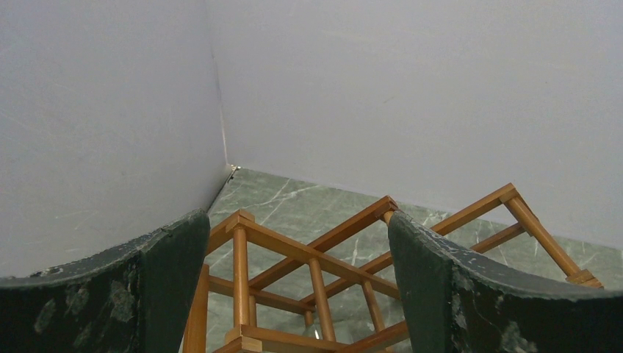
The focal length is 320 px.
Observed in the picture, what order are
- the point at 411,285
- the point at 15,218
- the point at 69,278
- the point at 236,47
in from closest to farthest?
the point at 69,278
the point at 411,285
the point at 15,218
the point at 236,47

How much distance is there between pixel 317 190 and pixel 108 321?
23.78 inches

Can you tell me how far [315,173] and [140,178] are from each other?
347 millimetres

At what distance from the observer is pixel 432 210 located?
0.649m

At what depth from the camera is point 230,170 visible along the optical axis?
2.385 ft

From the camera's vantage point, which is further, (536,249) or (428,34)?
(536,249)

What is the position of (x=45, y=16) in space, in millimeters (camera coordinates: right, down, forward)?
(-230, -140, 272)

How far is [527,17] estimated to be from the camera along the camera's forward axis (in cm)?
41.6

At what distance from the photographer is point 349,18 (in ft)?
1.549

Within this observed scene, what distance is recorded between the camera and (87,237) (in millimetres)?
364

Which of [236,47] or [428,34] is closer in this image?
[428,34]

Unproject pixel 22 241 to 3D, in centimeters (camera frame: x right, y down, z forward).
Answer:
(-26.8, 5.9, 29.1)

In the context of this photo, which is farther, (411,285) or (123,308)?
(411,285)

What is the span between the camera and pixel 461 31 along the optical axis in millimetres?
446

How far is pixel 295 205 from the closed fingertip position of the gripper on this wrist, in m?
0.492

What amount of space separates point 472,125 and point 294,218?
1.165 ft

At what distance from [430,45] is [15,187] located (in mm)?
520

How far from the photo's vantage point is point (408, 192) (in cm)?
64.9

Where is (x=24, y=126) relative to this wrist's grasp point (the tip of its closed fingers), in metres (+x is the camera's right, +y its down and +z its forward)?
(-0.243, -0.063, 0.123)

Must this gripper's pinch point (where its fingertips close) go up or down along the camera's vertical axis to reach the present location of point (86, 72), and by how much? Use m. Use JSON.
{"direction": "up", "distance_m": 0.126}

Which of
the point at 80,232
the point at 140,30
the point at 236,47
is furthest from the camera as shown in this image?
the point at 236,47

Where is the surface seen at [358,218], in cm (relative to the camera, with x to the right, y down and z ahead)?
(5.2, 4.3, 34.3)

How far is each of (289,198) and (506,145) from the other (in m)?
0.406

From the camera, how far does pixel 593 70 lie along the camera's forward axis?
17.12 inches

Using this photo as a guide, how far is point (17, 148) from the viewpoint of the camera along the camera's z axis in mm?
272

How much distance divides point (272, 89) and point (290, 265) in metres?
0.337

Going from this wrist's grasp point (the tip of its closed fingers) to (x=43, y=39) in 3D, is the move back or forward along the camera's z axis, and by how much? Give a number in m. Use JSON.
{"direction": "forward", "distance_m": 0.125}
